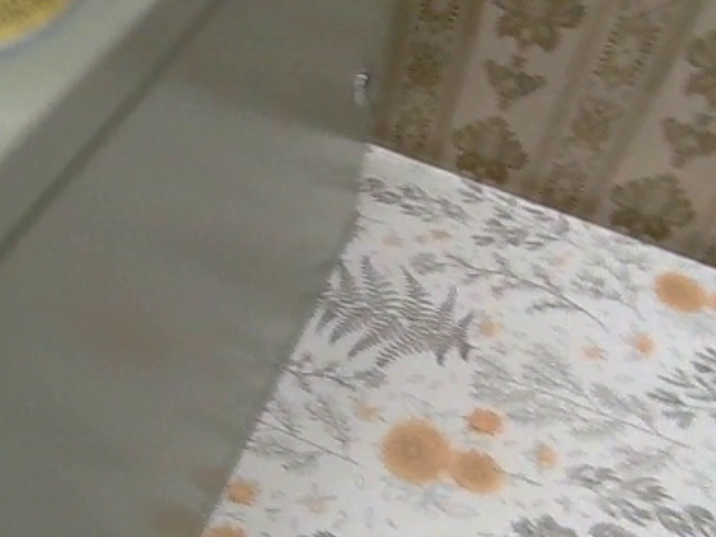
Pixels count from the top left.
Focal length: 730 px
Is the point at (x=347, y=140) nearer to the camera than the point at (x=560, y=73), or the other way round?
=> the point at (x=347, y=140)
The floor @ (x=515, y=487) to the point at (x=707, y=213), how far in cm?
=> 29.2 cm
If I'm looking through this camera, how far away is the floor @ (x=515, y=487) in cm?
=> 48.6 cm
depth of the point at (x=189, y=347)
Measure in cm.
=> 29.7 cm
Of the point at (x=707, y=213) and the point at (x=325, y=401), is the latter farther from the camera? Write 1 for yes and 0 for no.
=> 0
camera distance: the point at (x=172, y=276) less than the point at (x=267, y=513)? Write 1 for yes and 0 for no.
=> 1
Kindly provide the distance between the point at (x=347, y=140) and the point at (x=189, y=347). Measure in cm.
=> 21.7 cm
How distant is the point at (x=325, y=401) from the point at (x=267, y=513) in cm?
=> 9.1 cm
